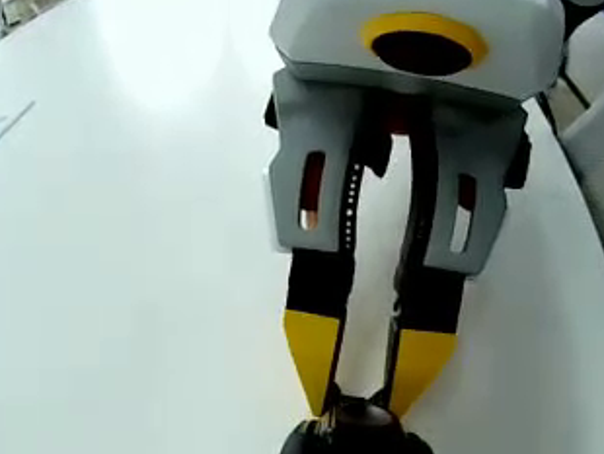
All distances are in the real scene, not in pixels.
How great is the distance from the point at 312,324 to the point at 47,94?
19.41 inches

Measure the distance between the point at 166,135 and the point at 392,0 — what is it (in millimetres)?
283

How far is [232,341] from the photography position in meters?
0.19

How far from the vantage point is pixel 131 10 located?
27.66 inches

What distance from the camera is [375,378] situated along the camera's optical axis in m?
0.17

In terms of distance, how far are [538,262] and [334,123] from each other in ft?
0.53

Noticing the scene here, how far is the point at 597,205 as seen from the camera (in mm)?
287

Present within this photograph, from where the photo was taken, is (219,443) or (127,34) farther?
(127,34)

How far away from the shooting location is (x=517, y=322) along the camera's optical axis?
0.628 ft

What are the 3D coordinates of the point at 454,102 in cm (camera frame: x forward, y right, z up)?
(13.4, 5.1, 4.6)

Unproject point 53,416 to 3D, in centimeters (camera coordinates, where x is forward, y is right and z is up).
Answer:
(16.4, -12.8, -8.3)

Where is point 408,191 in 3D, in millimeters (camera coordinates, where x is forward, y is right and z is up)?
(262, 67, 24)

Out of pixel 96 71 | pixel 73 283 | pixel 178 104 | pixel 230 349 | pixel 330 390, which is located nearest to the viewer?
pixel 330 390

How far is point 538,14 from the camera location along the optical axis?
2.46 inches

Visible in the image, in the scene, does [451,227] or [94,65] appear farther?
[94,65]

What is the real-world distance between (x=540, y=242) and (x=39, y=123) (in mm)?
483

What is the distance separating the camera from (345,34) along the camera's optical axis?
8.6 centimetres

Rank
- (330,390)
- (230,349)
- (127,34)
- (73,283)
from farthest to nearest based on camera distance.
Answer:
(127,34), (73,283), (230,349), (330,390)

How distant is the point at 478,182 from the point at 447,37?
7.3 centimetres

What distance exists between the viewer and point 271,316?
0.20 m

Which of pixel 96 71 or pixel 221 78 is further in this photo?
pixel 96 71

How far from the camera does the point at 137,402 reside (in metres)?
0.17

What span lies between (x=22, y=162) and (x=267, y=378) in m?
0.33
